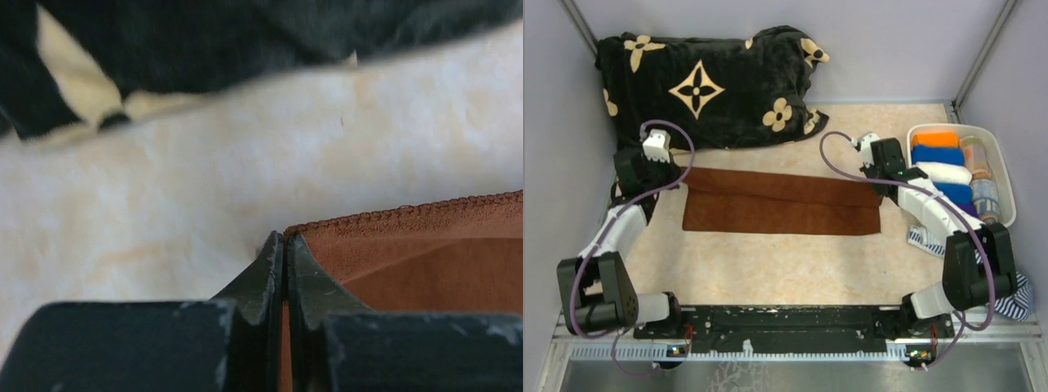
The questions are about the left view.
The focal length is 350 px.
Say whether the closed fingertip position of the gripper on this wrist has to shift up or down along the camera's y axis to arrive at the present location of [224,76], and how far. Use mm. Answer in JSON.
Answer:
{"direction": "up", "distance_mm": 109}

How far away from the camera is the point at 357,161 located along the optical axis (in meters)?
0.293

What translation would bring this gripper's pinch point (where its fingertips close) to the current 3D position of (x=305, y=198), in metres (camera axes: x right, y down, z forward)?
(0.026, -0.017, 0.137)

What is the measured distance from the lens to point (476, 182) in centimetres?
28.6

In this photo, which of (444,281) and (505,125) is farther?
(505,125)

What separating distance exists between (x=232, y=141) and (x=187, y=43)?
8.6 centimetres

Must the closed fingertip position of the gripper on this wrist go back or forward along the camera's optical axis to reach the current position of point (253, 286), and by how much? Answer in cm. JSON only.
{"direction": "back", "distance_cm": 6.0}

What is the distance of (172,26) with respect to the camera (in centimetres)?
22.5

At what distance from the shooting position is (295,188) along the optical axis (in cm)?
28.8

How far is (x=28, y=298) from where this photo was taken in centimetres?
27.2

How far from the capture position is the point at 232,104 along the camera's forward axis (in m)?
0.308

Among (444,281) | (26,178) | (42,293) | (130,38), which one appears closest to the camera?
(130,38)

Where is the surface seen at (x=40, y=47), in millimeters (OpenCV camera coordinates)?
(-132, -90, 219)

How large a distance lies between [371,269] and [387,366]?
9.20 inches

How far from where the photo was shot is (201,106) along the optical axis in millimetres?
308

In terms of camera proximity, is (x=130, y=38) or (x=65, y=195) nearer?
(x=130, y=38)

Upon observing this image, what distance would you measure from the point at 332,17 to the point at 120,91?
0.525 feet

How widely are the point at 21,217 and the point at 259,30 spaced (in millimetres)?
231

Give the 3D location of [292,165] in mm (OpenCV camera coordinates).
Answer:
(26, -26, 293)

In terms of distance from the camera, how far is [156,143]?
11.81 inches

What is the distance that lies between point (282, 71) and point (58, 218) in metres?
0.222

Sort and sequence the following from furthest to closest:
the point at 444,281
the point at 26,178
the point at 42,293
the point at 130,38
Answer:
1. the point at 26,178
2. the point at 42,293
3. the point at 444,281
4. the point at 130,38

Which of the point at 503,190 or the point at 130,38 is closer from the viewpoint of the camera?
the point at 130,38

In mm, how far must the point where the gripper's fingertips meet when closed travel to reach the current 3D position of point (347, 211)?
146

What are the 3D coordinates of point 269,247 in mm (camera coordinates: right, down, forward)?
(3, 18, 125)

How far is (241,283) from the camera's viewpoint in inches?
3.60

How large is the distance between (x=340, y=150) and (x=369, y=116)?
0.136ft
